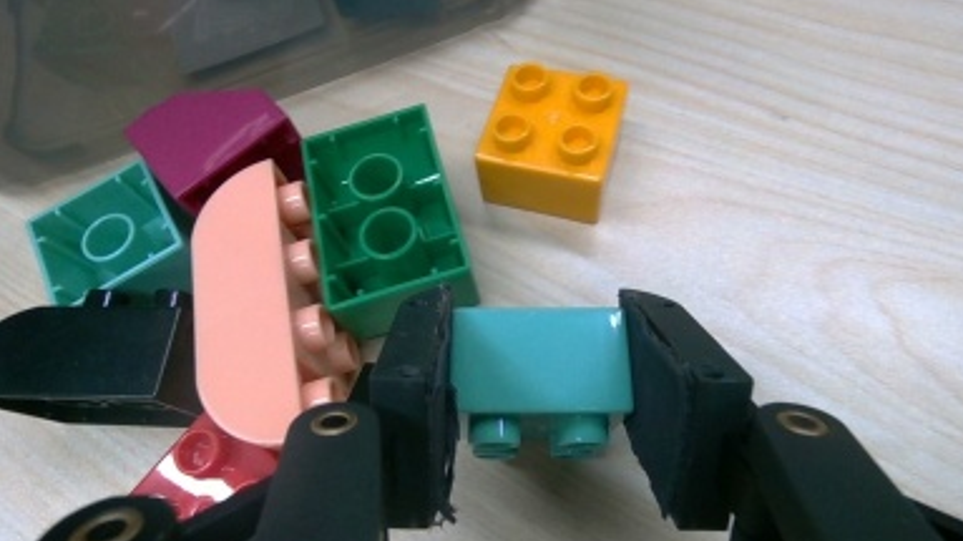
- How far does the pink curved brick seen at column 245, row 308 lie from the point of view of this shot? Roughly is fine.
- ~0.11 m
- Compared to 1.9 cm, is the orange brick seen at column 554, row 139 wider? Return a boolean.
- True
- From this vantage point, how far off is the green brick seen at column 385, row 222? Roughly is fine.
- ~0.11 m
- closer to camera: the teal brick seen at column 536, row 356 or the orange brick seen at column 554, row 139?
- The teal brick
